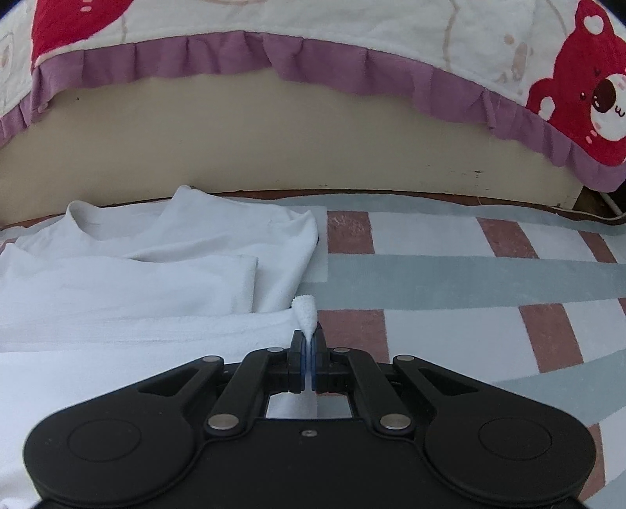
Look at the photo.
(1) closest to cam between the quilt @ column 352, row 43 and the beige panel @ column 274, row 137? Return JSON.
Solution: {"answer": "quilt"}
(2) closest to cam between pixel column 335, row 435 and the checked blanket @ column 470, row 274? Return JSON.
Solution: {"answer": "pixel column 335, row 435"}
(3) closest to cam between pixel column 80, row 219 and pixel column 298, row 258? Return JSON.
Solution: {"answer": "pixel column 298, row 258"}
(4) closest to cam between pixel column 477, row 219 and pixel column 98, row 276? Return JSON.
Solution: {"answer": "pixel column 98, row 276"}
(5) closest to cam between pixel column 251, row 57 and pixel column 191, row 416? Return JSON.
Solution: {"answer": "pixel column 191, row 416"}
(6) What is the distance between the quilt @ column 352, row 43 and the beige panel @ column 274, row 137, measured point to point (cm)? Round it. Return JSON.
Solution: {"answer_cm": 14}
